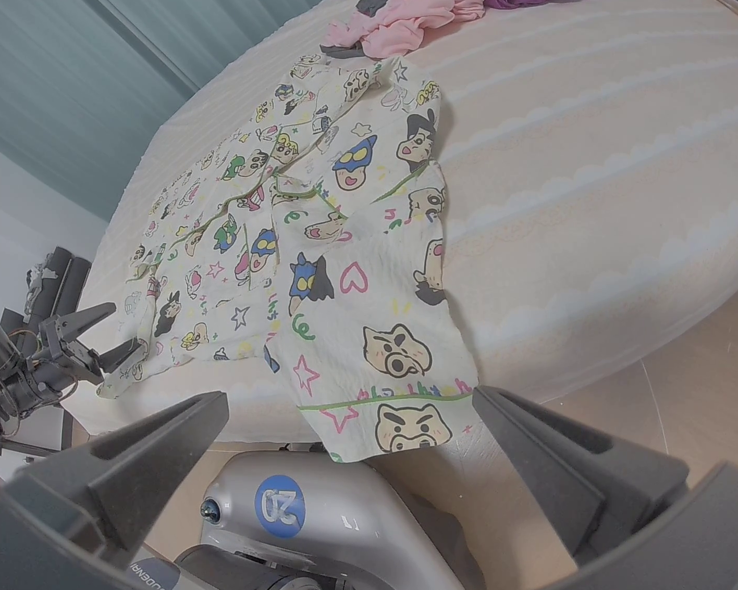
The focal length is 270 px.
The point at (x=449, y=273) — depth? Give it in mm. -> 181 mm
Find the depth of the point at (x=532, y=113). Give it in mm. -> 188 mm
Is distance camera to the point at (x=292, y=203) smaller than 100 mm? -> nope
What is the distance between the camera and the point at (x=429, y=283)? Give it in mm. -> 179 mm
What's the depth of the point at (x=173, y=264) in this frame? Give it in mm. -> 342 mm
